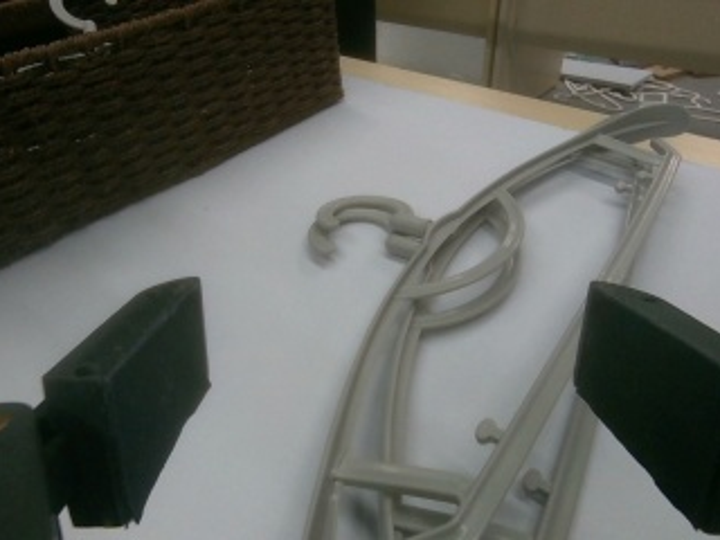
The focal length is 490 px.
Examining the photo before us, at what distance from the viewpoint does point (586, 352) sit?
0.099m

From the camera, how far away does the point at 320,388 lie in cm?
23.8

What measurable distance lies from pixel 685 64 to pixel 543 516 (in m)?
1.655

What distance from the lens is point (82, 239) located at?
1.126 feet

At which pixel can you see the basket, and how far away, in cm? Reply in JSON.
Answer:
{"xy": [93, 124], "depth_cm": 33.1}

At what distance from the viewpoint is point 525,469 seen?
20.3 centimetres

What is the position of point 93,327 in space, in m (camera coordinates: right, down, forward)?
(-0.155, 0.033, 0.278)

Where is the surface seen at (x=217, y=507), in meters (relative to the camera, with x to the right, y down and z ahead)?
(-0.058, 0.097, 0.197)

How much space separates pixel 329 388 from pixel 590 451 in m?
0.117

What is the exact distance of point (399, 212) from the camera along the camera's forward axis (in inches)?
13.02

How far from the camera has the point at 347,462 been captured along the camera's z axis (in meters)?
0.183

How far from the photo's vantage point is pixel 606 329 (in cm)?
9.3

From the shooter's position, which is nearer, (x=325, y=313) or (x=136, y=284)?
(x=325, y=313)

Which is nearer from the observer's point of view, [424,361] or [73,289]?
[424,361]

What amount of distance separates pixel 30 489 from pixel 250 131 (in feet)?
1.358

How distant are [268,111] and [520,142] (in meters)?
0.221

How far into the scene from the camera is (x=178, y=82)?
1.199 feet

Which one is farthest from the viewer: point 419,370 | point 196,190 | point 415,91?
point 415,91
